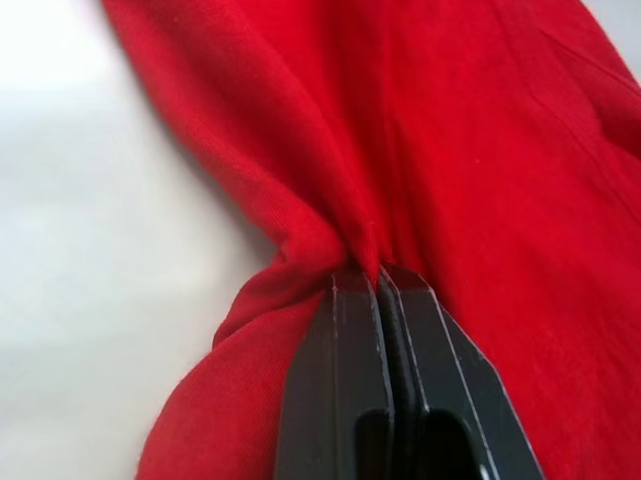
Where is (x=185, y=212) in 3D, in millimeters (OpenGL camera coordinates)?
(-32, 7, -101)

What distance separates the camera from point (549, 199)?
114 millimetres

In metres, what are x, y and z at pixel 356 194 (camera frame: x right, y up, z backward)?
(0.007, 0.009, -0.089)

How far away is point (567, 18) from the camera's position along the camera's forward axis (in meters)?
0.15

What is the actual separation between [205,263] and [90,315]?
0.085ft

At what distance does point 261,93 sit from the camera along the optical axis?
0.09m

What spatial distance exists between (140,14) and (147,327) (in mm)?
72

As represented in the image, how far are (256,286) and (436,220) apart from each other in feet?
0.14

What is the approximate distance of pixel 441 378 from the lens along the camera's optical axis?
60mm

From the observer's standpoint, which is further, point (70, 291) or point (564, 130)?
point (564, 130)

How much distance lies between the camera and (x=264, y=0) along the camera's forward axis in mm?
110

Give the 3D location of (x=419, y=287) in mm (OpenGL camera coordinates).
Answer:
(18, -8, -76)

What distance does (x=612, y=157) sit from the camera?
13.1 cm

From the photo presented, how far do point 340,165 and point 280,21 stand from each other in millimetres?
45

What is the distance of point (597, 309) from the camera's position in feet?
0.33

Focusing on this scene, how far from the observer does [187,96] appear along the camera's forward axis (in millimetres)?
94

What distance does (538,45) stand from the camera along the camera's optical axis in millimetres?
139

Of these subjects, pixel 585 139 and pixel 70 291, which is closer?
pixel 70 291

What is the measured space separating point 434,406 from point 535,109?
106 millimetres

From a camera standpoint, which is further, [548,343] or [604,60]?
[604,60]

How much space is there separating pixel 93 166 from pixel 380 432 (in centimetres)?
8.4
